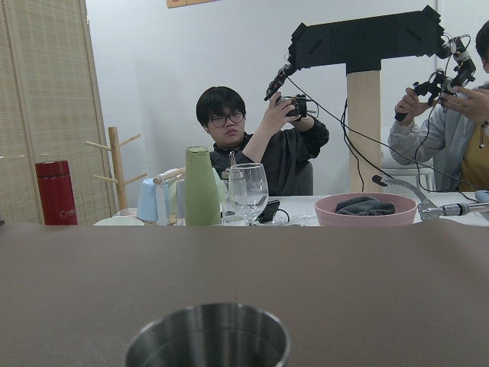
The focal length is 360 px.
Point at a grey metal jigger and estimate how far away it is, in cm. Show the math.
Location: (215, 334)
Edges: (137, 334), (288, 334)
Apparent size = 288 − 137 = 151 px
Real size ≈ 4.6 cm
Depth = focal length × real size ÷ apparent size = 360 × 4.6 ÷ 151 = 11.0 cm
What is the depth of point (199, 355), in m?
0.121
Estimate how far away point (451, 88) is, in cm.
106.3
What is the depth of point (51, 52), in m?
1.575
